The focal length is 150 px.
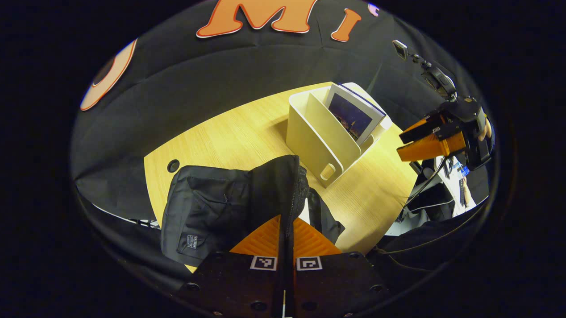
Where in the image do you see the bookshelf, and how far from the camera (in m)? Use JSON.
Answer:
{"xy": [310, 137], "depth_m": 0.359}

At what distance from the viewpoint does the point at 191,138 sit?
481mm

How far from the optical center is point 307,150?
1.340 ft

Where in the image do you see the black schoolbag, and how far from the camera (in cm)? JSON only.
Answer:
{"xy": [207, 208], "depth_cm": 31.1}

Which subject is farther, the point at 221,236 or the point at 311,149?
the point at 311,149

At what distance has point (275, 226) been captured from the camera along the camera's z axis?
11.3cm

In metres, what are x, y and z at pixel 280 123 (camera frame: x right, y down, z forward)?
(-0.010, -0.161, 0.557)

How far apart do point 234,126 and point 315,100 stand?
1.073 ft

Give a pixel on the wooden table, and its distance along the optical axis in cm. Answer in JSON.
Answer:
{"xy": [230, 137], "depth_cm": 50.2}

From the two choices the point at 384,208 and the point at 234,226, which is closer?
the point at 234,226

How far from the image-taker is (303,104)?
40.2cm

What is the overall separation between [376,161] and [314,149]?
0.344m

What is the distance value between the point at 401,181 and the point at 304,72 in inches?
29.00

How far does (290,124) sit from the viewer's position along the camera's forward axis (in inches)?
16.18

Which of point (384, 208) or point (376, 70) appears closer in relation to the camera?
point (384, 208)

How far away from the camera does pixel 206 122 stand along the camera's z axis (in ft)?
1.719

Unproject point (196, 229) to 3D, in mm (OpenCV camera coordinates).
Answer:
(-216, 199, 268)

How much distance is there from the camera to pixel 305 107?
16.48 inches

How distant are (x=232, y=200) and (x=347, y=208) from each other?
1.169 feet

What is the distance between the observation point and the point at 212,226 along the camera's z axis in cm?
29.0
